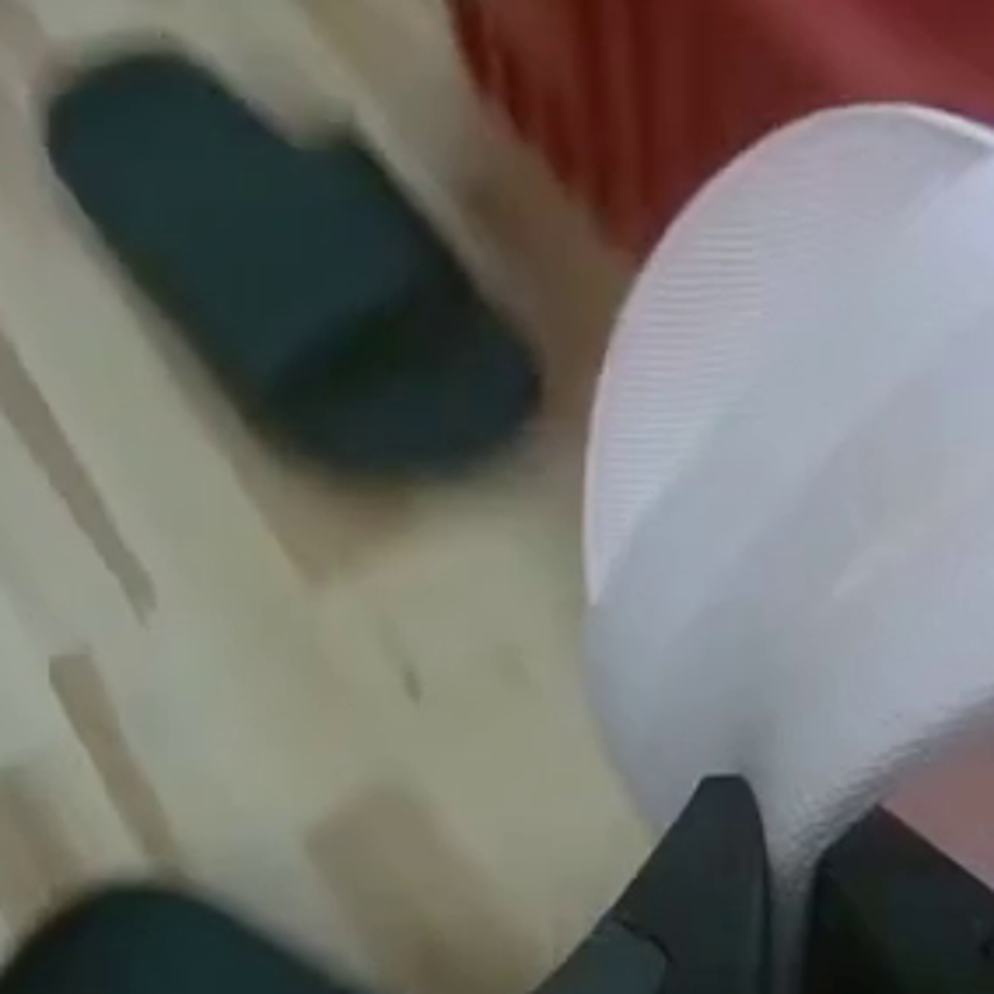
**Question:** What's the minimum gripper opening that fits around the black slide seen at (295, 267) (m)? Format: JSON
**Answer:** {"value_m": 0.089}

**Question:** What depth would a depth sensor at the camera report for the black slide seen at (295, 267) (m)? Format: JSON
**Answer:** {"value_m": 0.386}

